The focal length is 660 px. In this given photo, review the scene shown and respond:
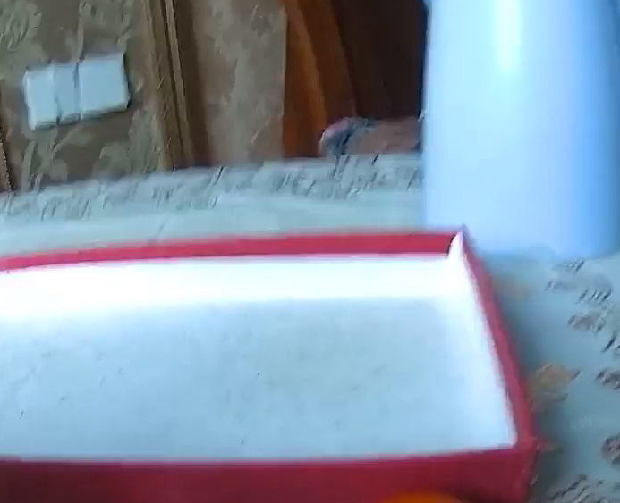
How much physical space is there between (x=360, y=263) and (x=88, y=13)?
0.898 metres

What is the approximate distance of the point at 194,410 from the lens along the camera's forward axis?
27.1 centimetres

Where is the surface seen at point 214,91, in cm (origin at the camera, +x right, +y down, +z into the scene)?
(-18.4, -31.7, 127.5)

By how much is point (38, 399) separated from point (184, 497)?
143 mm

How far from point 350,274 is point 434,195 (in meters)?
0.127

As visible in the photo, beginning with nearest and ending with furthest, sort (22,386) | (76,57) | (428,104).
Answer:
(22,386) → (428,104) → (76,57)

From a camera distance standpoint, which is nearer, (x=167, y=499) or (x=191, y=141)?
(x=167, y=499)

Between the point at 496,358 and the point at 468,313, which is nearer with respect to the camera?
the point at 496,358

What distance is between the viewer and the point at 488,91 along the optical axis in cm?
39.3

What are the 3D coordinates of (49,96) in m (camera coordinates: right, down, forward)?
(-0.422, -0.267, 1.026)

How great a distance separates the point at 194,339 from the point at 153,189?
351 mm

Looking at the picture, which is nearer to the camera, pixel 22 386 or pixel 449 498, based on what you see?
pixel 449 498

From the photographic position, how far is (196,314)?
0.356 metres

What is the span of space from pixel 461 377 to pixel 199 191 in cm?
40.0

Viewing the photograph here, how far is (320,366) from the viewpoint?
11.44 inches

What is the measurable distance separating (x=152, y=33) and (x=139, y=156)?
224 millimetres

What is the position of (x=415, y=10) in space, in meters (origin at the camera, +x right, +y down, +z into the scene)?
(0.232, -0.544, 1.412)

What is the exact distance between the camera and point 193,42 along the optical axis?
1220 millimetres

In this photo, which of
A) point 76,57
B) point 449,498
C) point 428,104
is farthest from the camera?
point 76,57

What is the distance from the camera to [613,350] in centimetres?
27.9

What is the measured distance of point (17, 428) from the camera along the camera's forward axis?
27.3cm

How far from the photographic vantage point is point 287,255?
35.9 centimetres

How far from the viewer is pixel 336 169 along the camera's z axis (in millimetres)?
633
